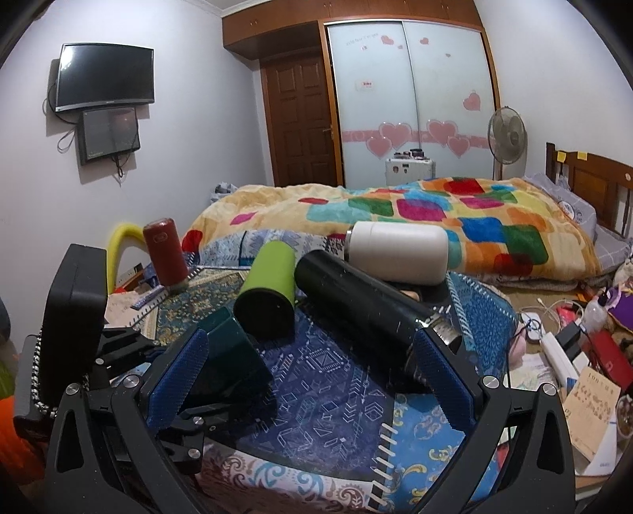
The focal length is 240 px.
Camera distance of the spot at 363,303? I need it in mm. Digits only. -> 213
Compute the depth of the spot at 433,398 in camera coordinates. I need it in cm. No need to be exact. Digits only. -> 16
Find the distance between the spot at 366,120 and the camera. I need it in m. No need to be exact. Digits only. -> 1.81
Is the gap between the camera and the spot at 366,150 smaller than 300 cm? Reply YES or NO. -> YES
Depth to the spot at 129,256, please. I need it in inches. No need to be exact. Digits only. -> 46
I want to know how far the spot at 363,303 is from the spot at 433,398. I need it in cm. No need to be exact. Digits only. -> 11
